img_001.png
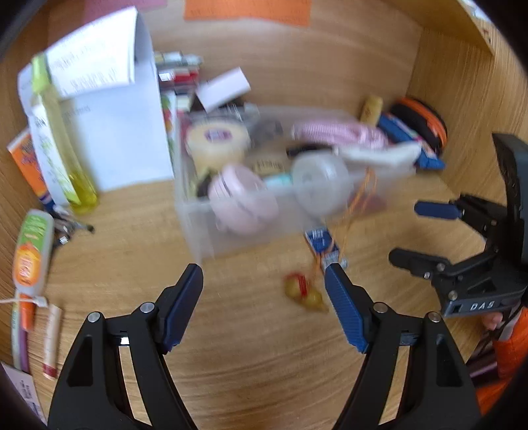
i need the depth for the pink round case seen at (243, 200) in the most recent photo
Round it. I'd say 0.13 m.
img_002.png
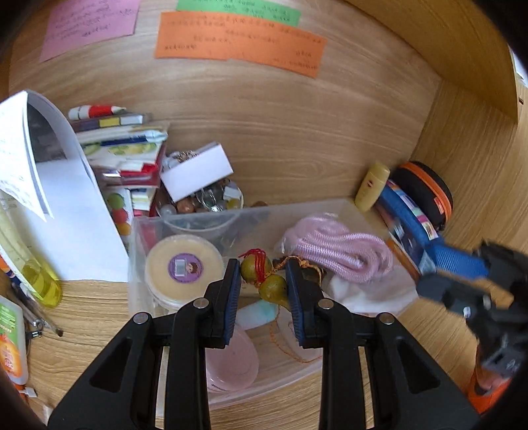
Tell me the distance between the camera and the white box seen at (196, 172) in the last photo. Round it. Depth: 0.20 m.
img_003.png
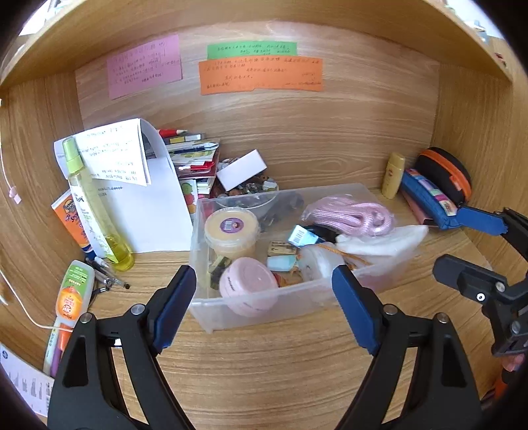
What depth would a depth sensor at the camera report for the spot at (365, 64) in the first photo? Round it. It's roughly 0.31 m from the lens.
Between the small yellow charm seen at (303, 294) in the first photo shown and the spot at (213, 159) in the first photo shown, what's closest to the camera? I'd say the small yellow charm seen at (303, 294) in the first photo shown.
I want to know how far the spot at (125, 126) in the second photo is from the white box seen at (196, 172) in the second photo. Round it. Roughly 0.09 m in a straight line.
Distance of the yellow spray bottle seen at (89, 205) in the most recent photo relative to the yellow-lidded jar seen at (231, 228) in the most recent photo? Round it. The distance is about 0.20 m.
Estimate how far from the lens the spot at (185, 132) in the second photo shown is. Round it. I'd say 0.23 m.
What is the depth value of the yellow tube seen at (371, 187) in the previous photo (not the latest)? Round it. 0.35 m, roughly.
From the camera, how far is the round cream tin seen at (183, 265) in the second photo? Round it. Looks like 0.15 m.
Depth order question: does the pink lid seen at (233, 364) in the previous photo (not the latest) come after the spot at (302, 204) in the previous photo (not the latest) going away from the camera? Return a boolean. False
